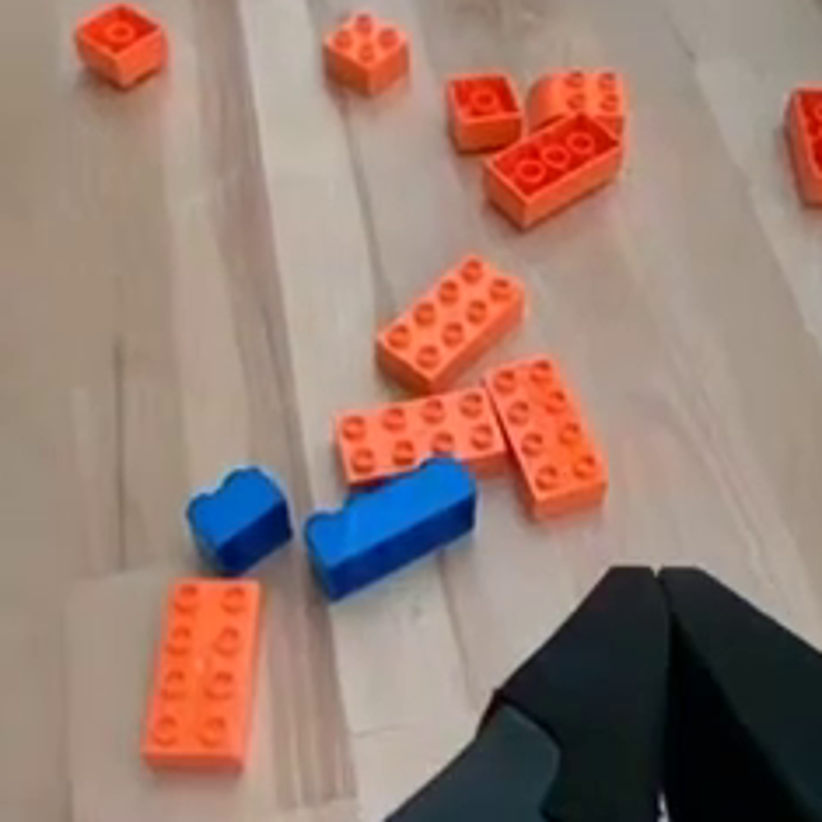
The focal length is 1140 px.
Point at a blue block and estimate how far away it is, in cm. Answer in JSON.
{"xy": [407, 519], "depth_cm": 41.9}
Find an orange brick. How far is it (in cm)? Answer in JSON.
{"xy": [456, 320], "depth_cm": 48.8}
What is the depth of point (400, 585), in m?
0.437
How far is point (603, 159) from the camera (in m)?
0.546
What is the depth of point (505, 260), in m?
0.531
